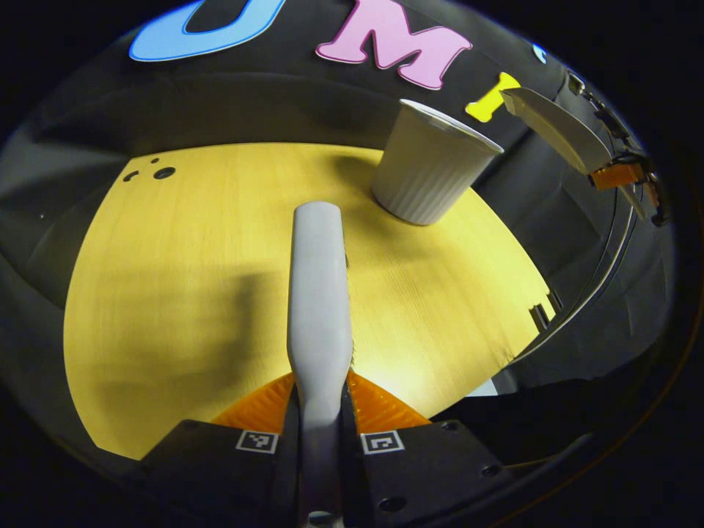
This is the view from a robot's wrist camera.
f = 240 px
Question: What distance separates the yellow wooden bench at pixel <176, 293> from the camera (centimetres)? No need to be exact.
Answer: 24 cm

Question: What is the Euclidean distance between the white ribbed garbage bin at pixel <429, 165> and the small broom at pixel <317, 308> (centimetres)? No need to be exact.
Answer: 36 cm

Question: Give me the range from the camera to the white ribbed garbage bin at pixel <429, 165>. In centimetres, please. No need to be exact.
Answer: 36 cm

Question: Along the viewing direction, how far away is the small broom at pixel <317, 308> (centimetres)? No need to be exact.
Answer: 12 cm

Question: Which has more distance from the camera: the point at <151, 273> or the point at <476, 141>?
Answer: The point at <476, 141>

Question: What's the extra depth of the point at <497, 288> beyond the point at <432, 166> (centimetres)? No need to be exact.
Answer: 10 cm

Question: what is distance between the yellow wooden bench at pixel <176, 293> and the point at <518, 306>
In centimetres, please. No need to be exact.
Answer: 66 cm

Question: How far is the point at <163, 131> from the point at <432, 166> (centimetres)? No need to be exact.
Answer: 64 cm

